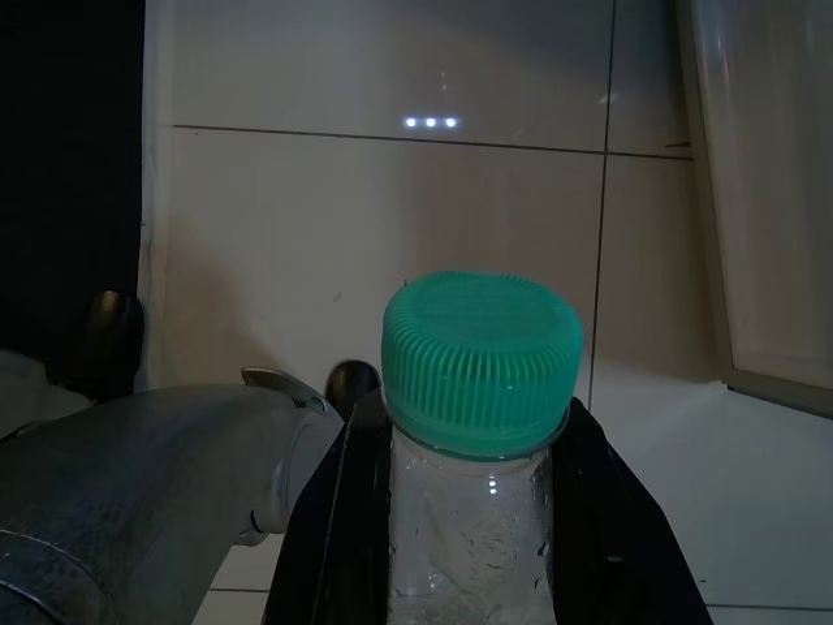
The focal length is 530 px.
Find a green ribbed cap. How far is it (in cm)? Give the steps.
Location: (482, 348)
Opposite edges: (383, 358), (576, 371)
Apparent size = √((576 − 383)² + (371 − 358)²) = 193 px
Physical size ≈ 2.6 cm
Depth = focal length × physical size ÷ apparent size = 530 × 2.6 ÷ 193 = 7.1 cm
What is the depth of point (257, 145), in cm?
66.3
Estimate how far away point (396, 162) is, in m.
0.665
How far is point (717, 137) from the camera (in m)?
0.581
